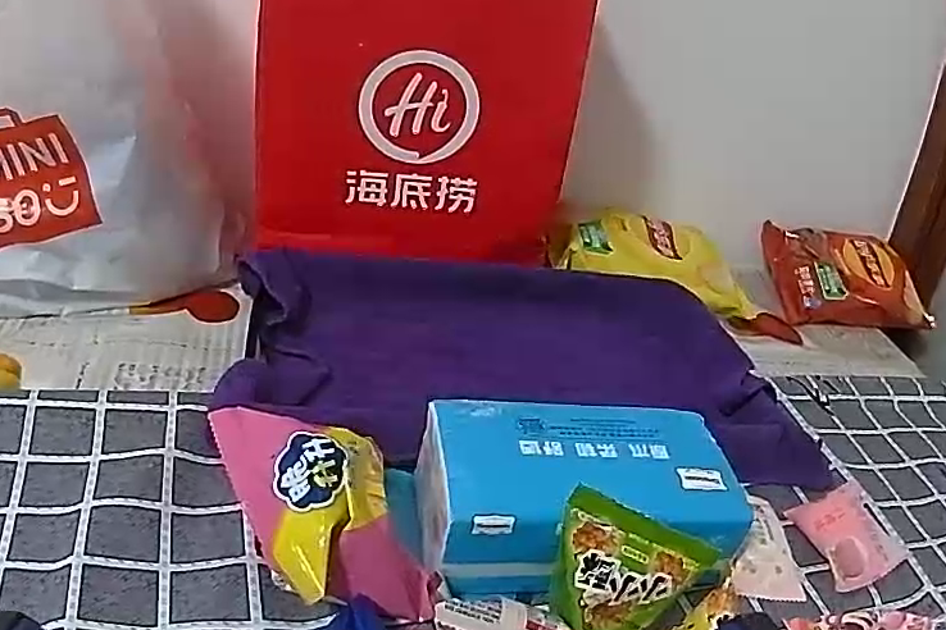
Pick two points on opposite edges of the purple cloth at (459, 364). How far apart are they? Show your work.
Physical span ≈ 34.5 cm
Endpoints: (249, 349), (770, 388)
Span in the image = √((770 - 249)² + (388 - 349)²) = 522 px
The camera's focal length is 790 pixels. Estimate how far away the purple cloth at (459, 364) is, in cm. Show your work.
Distance = focal length × physical span / span in the image = 790 × 34.5 / 522 = 52.2 cm
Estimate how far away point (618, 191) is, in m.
0.685
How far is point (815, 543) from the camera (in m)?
0.401
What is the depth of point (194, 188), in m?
0.540
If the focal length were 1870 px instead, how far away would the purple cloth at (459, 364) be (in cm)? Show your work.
Distance = focal length × physical span / span in the image = 1870 × 34.5 / 522 = 123.6 cm
